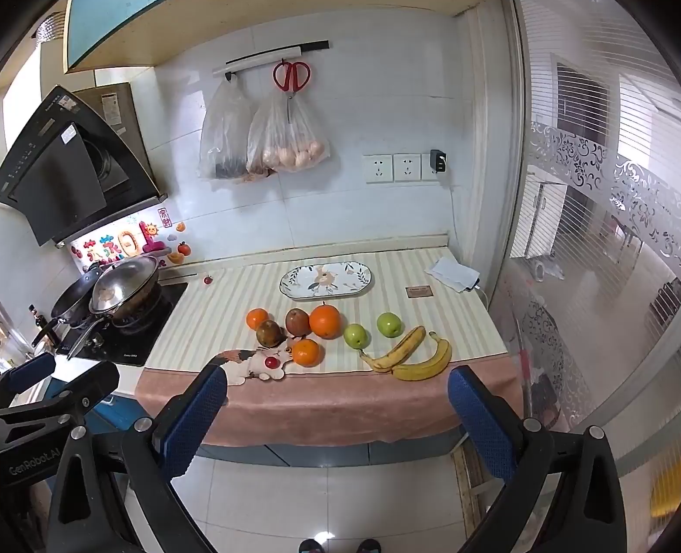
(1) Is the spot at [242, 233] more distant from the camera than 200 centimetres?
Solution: no
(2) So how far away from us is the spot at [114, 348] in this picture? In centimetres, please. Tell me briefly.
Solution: Close to 65.7 centimetres.
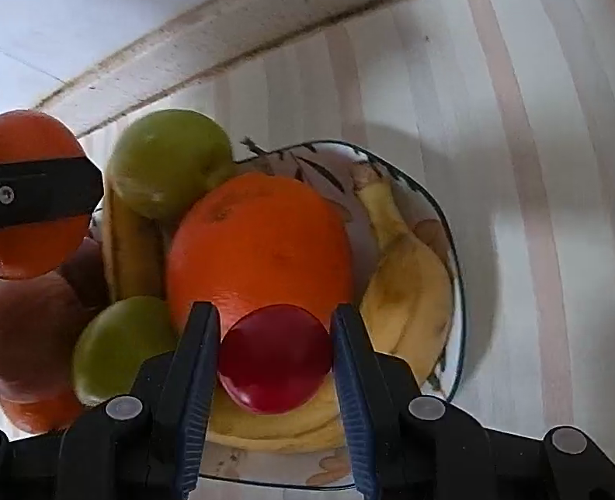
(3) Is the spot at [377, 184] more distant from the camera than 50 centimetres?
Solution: no
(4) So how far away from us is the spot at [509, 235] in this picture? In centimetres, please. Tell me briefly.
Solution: Close to 19.4 centimetres.
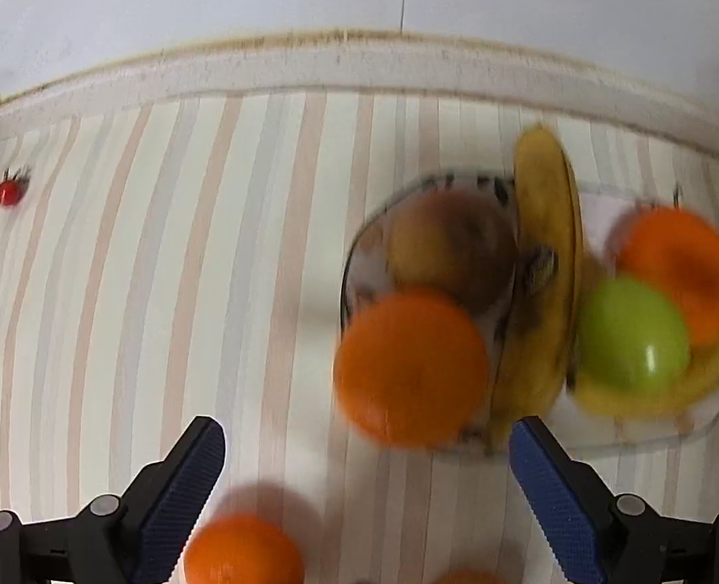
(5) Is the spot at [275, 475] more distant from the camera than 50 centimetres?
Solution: no
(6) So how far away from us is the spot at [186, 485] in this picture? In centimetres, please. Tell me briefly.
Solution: Close to 8.1 centimetres.
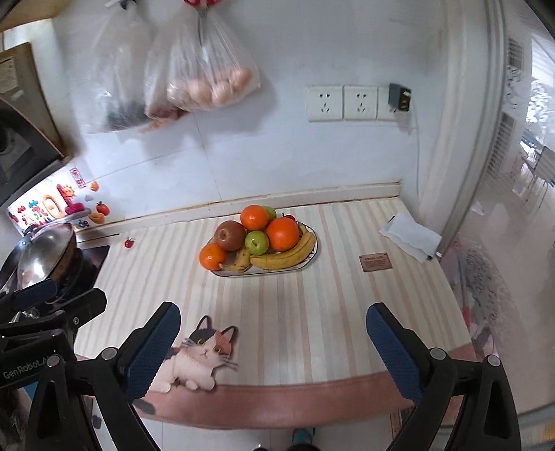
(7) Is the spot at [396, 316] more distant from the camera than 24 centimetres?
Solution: yes
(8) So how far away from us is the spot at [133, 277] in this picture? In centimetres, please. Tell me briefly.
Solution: Close to 54.8 centimetres.
